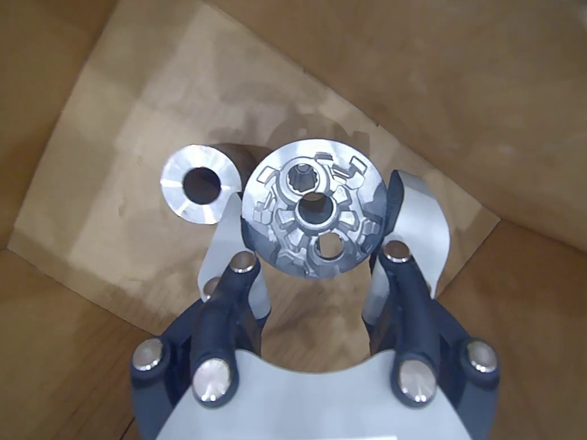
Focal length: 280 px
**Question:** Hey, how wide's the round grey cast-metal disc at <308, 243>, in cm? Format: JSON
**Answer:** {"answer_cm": 5.5}

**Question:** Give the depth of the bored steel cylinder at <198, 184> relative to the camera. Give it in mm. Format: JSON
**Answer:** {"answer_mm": 136}

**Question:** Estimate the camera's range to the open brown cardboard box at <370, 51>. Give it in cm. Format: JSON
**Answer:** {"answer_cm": 8.7}

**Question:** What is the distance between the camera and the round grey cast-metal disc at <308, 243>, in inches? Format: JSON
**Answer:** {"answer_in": 4.1}

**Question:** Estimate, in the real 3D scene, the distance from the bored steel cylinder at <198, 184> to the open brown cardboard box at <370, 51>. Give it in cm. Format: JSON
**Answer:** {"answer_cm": 10.1}

